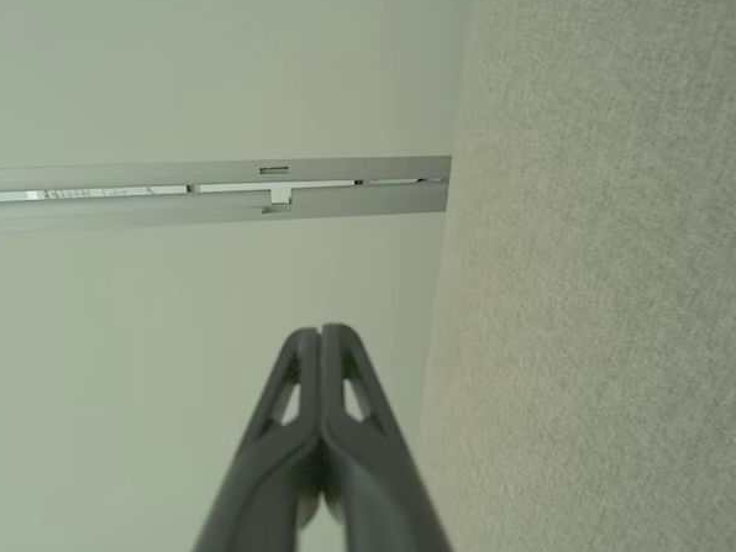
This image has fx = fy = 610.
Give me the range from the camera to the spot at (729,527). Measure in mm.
The camera is 177 millimetres from the spot at (729,527).
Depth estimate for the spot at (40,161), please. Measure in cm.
Depth: 68.3 centimetres.
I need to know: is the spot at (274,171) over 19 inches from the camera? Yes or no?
Yes
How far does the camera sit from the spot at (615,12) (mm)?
Approximately 222 millimetres.
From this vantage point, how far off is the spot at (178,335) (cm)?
81.8 centimetres, roughly.
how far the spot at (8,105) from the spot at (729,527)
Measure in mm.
It comes to 737 millimetres.
